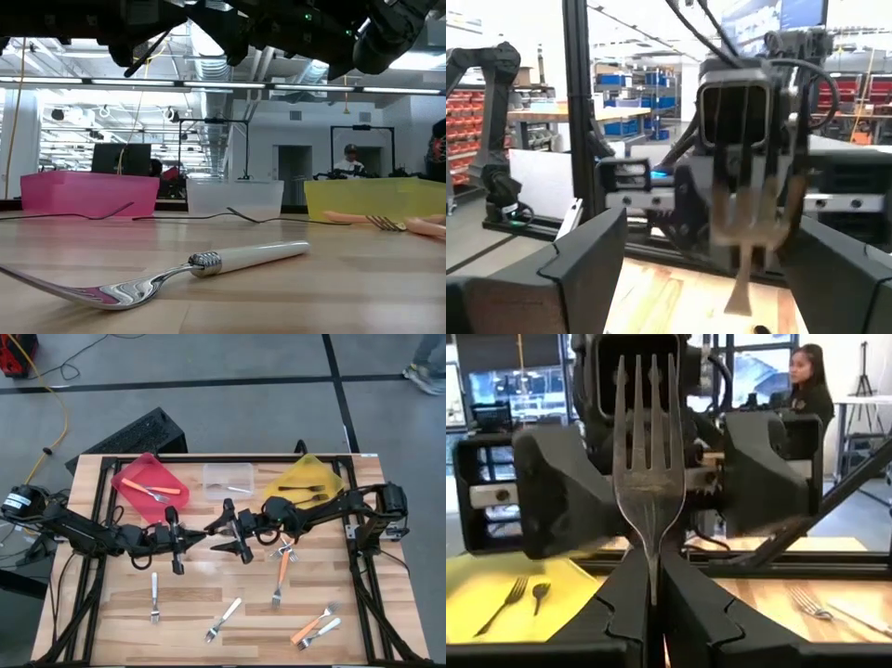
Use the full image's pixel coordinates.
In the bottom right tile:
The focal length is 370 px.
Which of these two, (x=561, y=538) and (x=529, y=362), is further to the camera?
(x=529, y=362)

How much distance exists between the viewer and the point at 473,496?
154 mm

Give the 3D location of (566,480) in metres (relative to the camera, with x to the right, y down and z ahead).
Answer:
(-0.040, -0.008, 0.143)

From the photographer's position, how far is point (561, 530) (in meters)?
0.153

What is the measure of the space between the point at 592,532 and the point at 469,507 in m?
0.063

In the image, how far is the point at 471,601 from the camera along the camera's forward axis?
53.9cm

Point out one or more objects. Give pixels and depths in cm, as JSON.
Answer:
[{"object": "dark fork", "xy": [649, 491], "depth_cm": 10.5}]

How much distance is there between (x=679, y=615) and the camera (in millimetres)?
80

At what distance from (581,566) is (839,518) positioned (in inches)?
125.24

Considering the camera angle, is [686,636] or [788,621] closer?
[686,636]

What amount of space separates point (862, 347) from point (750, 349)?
1.199 m

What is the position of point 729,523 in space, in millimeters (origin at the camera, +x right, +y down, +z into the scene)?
(29, 11, 187)

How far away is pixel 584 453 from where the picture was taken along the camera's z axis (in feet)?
0.495

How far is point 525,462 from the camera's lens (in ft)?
0.499

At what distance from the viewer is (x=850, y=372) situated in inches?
180.36

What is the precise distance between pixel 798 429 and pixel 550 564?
0.509m

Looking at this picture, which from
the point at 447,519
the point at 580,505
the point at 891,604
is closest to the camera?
the point at 580,505

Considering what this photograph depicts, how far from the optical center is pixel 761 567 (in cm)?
63.4
